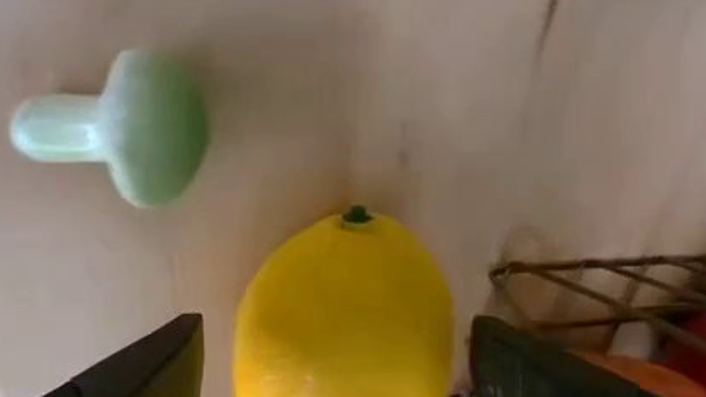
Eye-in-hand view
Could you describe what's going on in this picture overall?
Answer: A bright yellow, lemon-like object with a green tip sits between two dark gripper fingers on a pale surface. A light green mushroom-shaped object lies at the upper left. At the lower right is part of a brown wire basket with orange and red things in or behind it.
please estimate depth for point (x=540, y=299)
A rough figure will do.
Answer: 189 millimeters
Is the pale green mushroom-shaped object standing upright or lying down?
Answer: Lying on its side
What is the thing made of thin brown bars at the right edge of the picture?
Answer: It looks like part of a wire basket.
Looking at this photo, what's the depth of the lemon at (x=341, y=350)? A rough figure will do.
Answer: 111 millimeters
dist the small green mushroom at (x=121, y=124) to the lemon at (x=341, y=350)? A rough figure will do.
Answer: 62 millimeters
